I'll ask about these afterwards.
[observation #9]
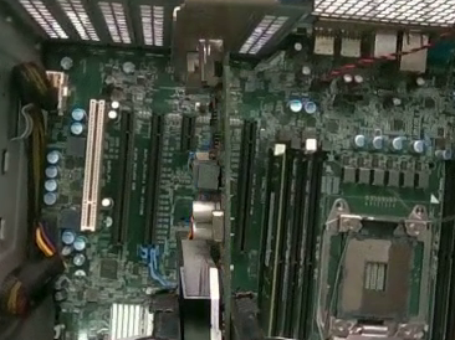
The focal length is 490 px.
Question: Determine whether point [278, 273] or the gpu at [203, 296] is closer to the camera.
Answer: The gpu at [203, 296].

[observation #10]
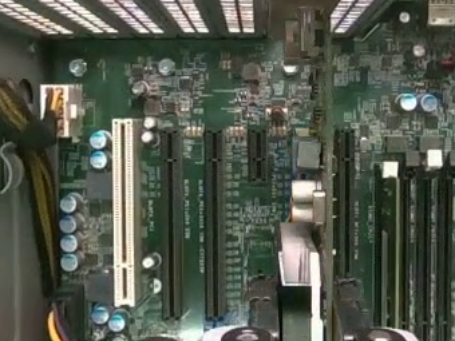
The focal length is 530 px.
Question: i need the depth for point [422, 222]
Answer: ~244mm.

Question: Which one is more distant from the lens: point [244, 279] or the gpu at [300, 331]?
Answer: Point [244, 279].

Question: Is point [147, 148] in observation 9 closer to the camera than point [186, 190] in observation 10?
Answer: No.

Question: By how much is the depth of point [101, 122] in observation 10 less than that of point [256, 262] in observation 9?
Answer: 83mm.

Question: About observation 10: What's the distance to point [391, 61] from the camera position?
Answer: ~243mm.

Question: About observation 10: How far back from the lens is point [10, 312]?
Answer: ~228mm.

